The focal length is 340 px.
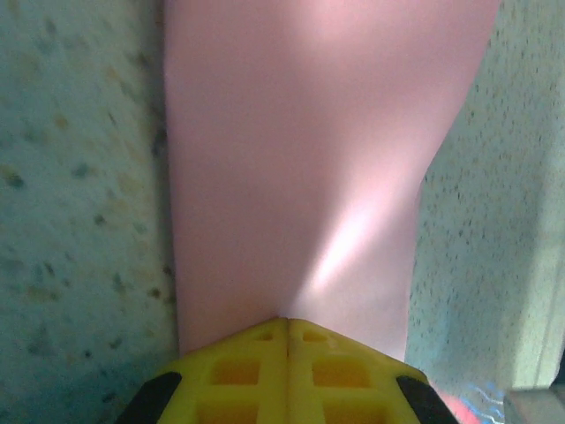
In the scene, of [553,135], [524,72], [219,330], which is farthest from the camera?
[553,135]

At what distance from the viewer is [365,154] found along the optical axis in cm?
11.0

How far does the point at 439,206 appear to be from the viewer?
0.142m

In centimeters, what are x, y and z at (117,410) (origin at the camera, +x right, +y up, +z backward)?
(-3.3, -4.0, -6.8)

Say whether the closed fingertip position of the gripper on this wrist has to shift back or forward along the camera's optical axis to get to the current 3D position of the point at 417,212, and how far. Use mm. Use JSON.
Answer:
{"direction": "forward", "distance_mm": 39}

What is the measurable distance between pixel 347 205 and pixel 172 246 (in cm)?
5.9

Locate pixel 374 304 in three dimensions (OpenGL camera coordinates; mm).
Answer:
(34, -34, -127)

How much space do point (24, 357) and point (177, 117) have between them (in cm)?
4.8

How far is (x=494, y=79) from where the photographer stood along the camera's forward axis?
6.07 inches

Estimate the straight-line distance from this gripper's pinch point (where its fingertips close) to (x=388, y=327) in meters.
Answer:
0.060

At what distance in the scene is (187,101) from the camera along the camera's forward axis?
6.6 centimetres

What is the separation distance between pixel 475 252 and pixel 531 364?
0.905 ft

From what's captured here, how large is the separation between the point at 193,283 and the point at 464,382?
0.705ft

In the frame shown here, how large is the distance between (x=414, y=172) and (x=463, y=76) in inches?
1.87

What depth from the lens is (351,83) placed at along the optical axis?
100 mm

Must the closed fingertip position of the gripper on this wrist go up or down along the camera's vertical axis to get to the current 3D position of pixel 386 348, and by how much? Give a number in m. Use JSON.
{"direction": "down", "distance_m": 0.020}

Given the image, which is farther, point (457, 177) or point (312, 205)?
point (457, 177)

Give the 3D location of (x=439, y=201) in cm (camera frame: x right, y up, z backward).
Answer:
(6.5, 0.4, -14.2)

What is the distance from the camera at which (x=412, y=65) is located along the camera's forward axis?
117 millimetres

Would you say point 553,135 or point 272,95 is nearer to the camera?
point 272,95

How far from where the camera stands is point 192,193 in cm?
7.3

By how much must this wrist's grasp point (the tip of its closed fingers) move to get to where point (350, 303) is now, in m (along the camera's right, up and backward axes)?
(0.022, 0.003, -0.024)

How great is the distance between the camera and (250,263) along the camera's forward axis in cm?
8.7

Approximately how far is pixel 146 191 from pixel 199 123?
0.058 ft

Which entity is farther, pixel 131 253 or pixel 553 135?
pixel 553 135

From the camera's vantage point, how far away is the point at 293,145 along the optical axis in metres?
0.090

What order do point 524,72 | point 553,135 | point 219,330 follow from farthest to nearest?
point 553,135
point 524,72
point 219,330
